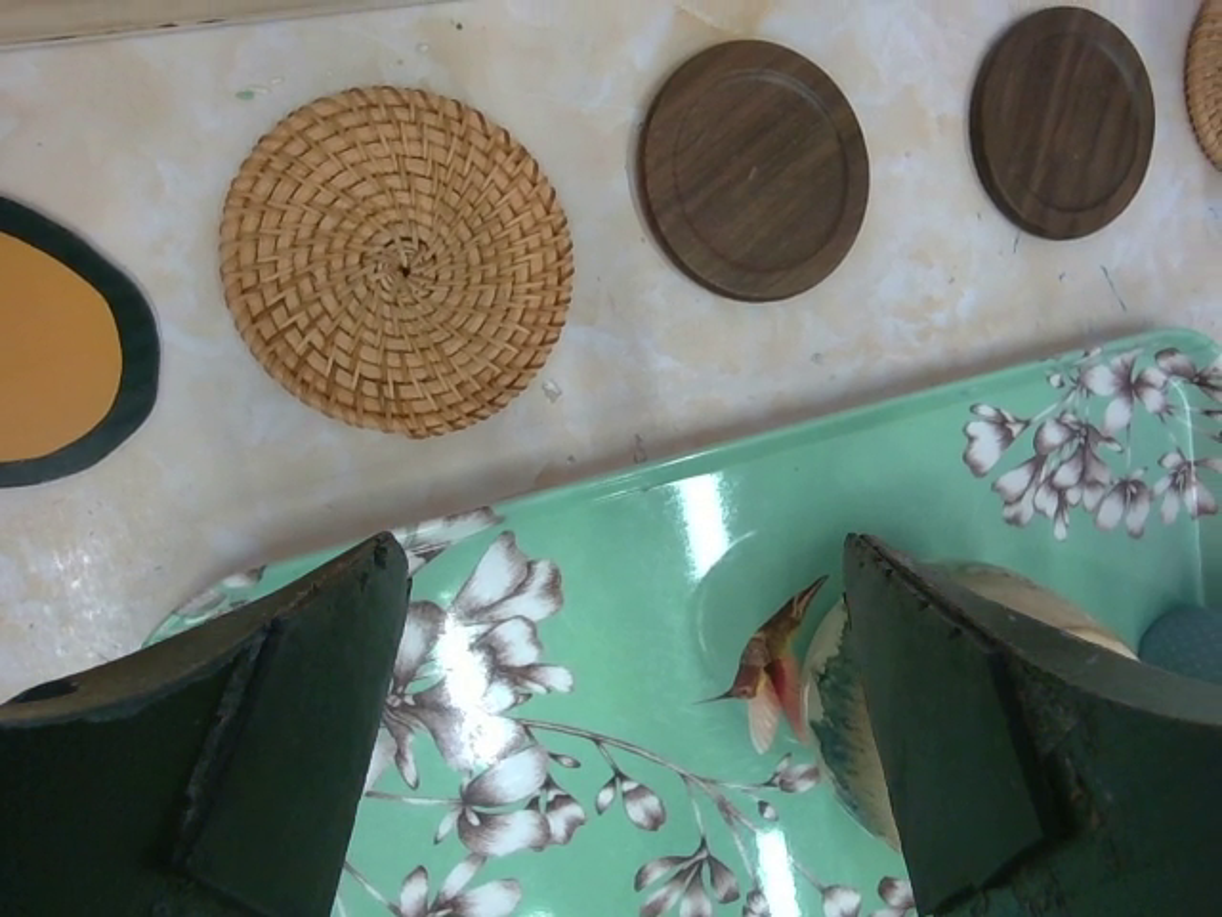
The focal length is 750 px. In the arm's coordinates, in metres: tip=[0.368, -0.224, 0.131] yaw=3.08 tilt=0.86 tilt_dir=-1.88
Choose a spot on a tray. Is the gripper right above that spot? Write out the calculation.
Tray: at (587, 610)
Spot straight below the gripper: (544, 506)
Gap right in the picture: about 0.016 m
Gap up in the picture: about -0.038 m
Picture right, in the arm's axes = (cos(yaw), sin(yaw)) = (cos(3.08), sin(3.08)) = (-0.998, 0.062)
Picture up, in the arm's axes = (-sin(yaw), cos(yaw)) = (-0.062, -0.998)
Move = gap right * picture right + gap up * picture up = 0.016 * (-0.998, 0.062) + (-0.038) * (-0.062, -0.998) = (-0.014, 0.039) m
Target = tip + move = (0.368, -0.224) + (-0.014, 0.039) = (0.354, -0.185) m
Length of the move = sqrt((-0.014)^2 + 0.039^2) = 0.041 m
Lined up (within 0.02 m)? 0.041 >= 0.02, so no
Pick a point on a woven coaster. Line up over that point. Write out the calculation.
Woven coaster: at (396, 249)
Spot straight below the gripper: (544, 506)
Gap right in the picture: about -0.046 m
Gap up in the picture: about 0.082 m
Picture right, in the arm's axes = (cos(yaw), sin(yaw)) = (cos(3.08), sin(3.08)) = (-0.998, 0.062)
Picture up, in the arm's axes = (-sin(yaw), cos(yaw)) = (-0.062, -0.998)
Move = gap right * picture right + gap up * picture up = -0.046 * (-0.998, 0.062) + 0.082 * (-0.062, -0.998) = (0.041, -0.085) m
Target = tip + move = (0.368, -0.224) + (0.041, -0.085) = (0.409, -0.309) m
Length of the move = sqrt(0.041^2 + (-0.085)^2) = 0.094 m
Lined up before moving (within 0.02 m)? 0.094 >= 0.02, so no
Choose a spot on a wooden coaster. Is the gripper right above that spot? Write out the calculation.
Wooden coaster: at (753, 170)
Spot straight below the gripper: (544, 506)
Gap right in the picture: about 0.076 m
Gap up in the picture: about 0.117 m
Picture right, in the arm's axes = (cos(yaw), sin(yaw)) = (cos(3.08), sin(3.08)) = (-0.998, 0.062)
Picture up, in the arm's axes = (-sin(yaw), cos(yaw)) = (-0.062, -0.998)
Move = gap right * picture right + gap up * picture up = 0.076 * (-0.998, 0.062) + 0.117 * (-0.062, -0.998) = (-0.083, -0.112) m
Target = tip + move = (0.368, -0.224) + (-0.083, -0.112) = (0.285, -0.336) m
Length of the move = sqrt((-0.083)^2 + (-0.112)^2) = 0.139 m
Lined up (within 0.02 m)? 0.139 >= 0.02, so no
